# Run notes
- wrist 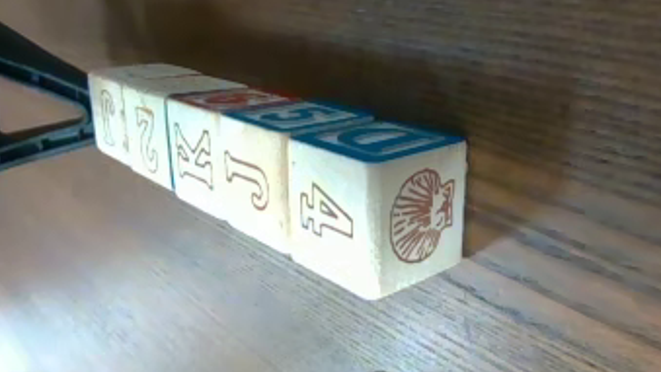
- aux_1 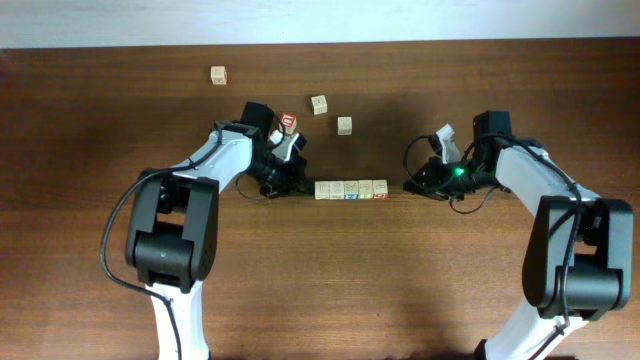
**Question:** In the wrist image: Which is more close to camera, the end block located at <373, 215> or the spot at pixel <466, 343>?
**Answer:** The end block located at <373, 215>, it seems.

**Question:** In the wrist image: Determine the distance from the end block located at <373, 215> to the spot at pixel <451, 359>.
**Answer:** Best guess: 5.6 cm.

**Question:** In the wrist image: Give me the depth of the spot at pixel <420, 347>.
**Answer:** The camera is 17.1 cm from the spot at pixel <420, 347>.

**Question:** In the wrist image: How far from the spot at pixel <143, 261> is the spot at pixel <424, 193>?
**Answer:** That's roughly 21.8 cm.

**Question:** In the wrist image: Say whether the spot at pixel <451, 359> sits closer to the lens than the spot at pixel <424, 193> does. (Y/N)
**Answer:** N

